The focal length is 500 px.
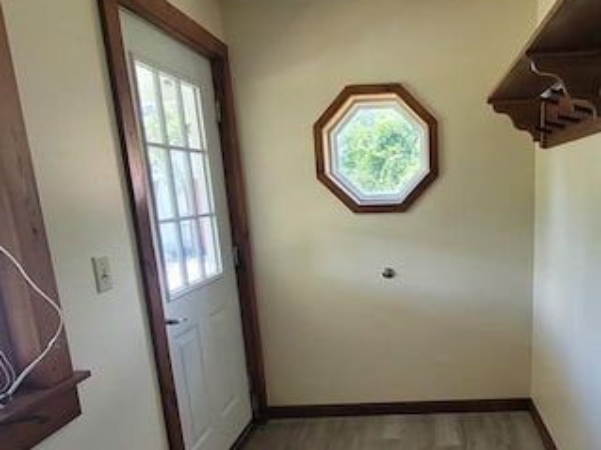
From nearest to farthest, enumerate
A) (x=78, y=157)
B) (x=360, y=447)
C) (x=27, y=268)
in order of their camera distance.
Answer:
(x=27, y=268), (x=78, y=157), (x=360, y=447)

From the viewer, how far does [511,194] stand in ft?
8.52

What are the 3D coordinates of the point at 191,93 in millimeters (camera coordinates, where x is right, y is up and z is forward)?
(-451, 572, 2613)

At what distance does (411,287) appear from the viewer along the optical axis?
276 cm

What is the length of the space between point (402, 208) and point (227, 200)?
0.92 metres

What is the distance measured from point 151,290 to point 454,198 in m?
1.57

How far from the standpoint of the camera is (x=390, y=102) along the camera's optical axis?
2.73m

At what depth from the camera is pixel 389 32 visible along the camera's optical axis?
2704 millimetres

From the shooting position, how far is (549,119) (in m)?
2.14

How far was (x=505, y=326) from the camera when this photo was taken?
2654 mm

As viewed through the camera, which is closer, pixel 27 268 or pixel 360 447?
pixel 27 268

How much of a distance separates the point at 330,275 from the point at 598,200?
5.10 feet

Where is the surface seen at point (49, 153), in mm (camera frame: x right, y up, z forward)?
(-632, 167, 1588)

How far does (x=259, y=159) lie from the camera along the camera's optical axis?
2.88 metres

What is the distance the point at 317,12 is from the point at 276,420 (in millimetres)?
2245

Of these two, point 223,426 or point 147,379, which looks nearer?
point 147,379

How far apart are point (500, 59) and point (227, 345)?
2038mm

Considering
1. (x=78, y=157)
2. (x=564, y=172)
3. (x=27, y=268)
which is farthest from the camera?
(x=564, y=172)

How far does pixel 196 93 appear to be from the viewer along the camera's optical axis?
8.70 feet

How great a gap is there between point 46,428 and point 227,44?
207cm

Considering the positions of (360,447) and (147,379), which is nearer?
(147,379)

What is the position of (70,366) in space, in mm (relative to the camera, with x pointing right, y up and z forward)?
(-600, -400, 1514)

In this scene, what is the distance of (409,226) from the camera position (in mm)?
2731
